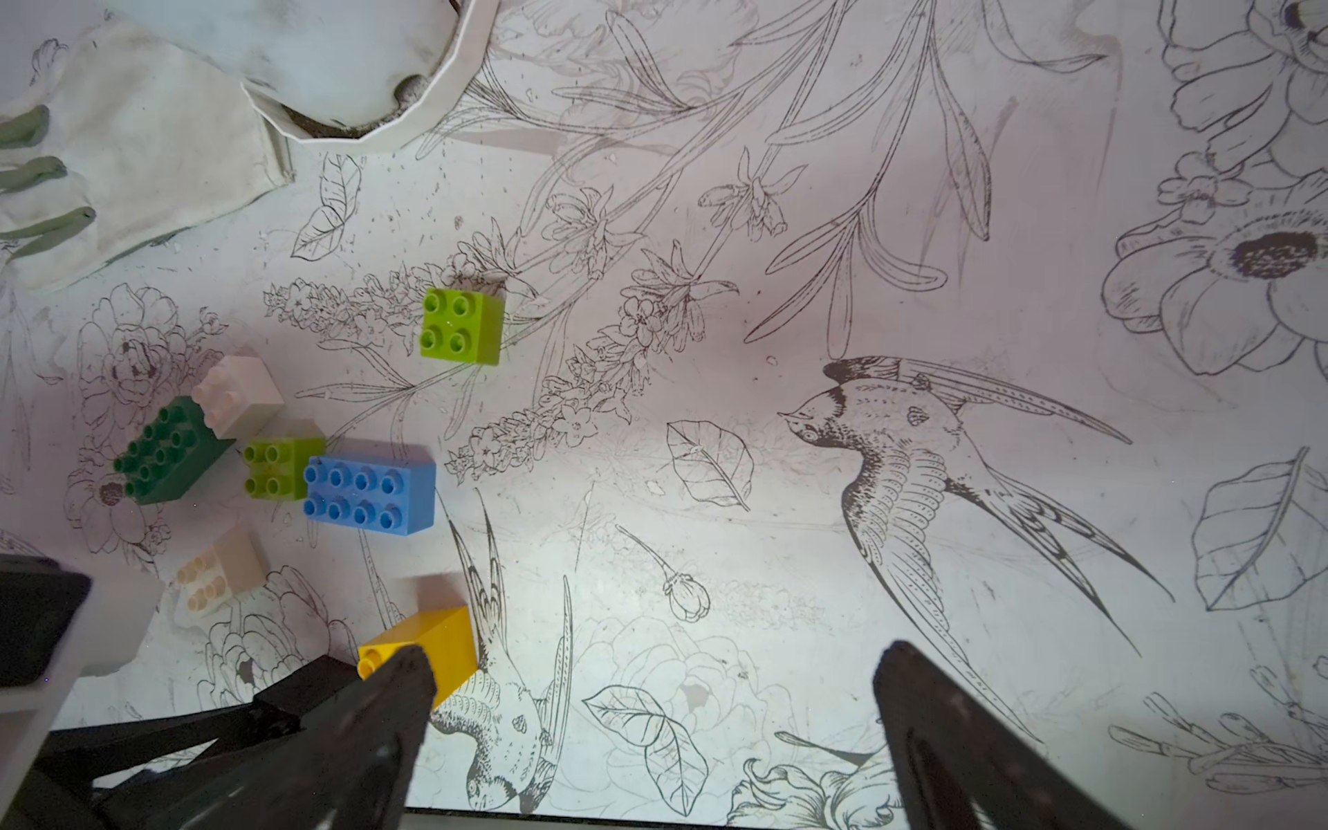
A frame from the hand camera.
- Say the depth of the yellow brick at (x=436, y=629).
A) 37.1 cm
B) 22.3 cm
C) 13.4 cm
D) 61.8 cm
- B)
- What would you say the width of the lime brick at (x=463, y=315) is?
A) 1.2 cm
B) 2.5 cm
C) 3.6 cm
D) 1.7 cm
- C)
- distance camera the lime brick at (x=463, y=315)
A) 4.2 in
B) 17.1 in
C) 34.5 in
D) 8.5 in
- D)
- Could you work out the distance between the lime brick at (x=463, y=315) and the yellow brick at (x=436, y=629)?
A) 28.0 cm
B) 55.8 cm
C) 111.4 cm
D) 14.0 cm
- D)
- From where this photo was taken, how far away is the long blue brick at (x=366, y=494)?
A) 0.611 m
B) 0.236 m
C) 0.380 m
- B)
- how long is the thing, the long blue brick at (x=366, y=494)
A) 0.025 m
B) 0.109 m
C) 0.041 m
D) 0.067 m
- D)
